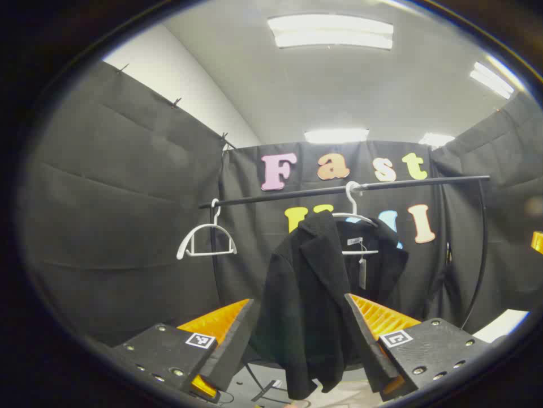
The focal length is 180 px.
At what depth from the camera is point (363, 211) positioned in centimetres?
106.7

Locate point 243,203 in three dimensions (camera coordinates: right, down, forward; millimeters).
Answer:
(-88, -3, 560)

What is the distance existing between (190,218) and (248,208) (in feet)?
1.39

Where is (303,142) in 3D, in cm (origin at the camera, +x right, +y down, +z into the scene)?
(25.4, -58.4, 141.4)

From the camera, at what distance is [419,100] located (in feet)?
4.91

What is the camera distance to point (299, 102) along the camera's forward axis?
87.90 inches

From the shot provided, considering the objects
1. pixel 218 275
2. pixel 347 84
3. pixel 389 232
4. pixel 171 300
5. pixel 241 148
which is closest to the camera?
pixel 389 232

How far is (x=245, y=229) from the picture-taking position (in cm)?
122.9

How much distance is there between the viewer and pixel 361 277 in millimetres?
389

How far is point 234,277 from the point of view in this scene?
1121 millimetres

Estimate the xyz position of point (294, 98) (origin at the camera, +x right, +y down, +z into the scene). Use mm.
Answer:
(270, -1712, 2177)

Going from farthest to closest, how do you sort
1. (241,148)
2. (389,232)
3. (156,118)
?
(241,148)
(156,118)
(389,232)

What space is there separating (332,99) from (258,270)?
100.50 inches

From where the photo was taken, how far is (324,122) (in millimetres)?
2607

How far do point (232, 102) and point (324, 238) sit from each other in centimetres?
264.7

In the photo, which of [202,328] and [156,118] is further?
[156,118]

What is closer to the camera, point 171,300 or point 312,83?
point 171,300

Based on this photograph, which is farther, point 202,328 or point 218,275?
point 218,275

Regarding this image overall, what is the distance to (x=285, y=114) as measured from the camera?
253.7 centimetres

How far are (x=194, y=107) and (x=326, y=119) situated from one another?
202.7 centimetres

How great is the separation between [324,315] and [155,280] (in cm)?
82.8

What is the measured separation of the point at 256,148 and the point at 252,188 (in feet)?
1.41

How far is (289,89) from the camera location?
1992 millimetres
